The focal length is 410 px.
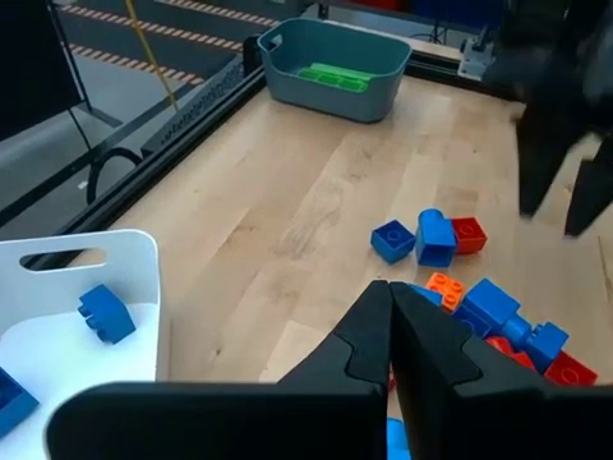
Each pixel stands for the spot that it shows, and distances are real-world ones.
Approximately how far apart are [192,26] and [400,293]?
10.458ft

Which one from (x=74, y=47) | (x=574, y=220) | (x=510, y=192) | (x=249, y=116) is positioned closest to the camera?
(x=574, y=220)

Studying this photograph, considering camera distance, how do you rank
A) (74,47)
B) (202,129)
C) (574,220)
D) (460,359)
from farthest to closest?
(74,47) > (202,129) > (574,220) > (460,359)

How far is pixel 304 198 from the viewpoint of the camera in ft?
1.515

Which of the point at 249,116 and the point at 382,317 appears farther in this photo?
the point at 249,116

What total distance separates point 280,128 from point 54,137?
5.949ft

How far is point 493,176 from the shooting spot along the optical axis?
502mm

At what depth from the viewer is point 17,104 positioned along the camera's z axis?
1885mm

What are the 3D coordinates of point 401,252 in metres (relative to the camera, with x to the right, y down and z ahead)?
(0.092, 0.021, 0.390)

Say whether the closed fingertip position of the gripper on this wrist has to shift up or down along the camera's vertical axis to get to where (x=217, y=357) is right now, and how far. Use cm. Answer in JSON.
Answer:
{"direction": "down", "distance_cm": 7.8}

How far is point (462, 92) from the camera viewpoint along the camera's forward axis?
0.659 m

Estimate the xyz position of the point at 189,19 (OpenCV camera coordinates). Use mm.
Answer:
(-790, -1439, 2930)

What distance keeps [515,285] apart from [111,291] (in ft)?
1.176

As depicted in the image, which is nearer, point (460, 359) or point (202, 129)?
point (460, 359)

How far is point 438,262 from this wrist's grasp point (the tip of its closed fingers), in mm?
303

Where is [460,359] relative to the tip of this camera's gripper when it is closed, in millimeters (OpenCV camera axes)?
(2, 0, -46)

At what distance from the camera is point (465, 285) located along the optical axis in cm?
38.1

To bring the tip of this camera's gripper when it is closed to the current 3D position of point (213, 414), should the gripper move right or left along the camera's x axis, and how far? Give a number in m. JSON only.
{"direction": "left", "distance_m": 0.030}

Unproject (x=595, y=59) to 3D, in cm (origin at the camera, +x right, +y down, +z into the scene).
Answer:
(18.8, -11.2, 25.0)

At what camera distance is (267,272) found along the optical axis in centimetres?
38.7

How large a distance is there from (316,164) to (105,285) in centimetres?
26.7

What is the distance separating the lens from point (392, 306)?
0.284ft

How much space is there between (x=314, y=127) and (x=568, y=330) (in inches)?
15.28

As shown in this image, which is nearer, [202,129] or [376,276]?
[376,276]

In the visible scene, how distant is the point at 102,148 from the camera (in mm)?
1931

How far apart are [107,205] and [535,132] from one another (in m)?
0.386

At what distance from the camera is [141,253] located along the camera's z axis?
31.9 centimetres
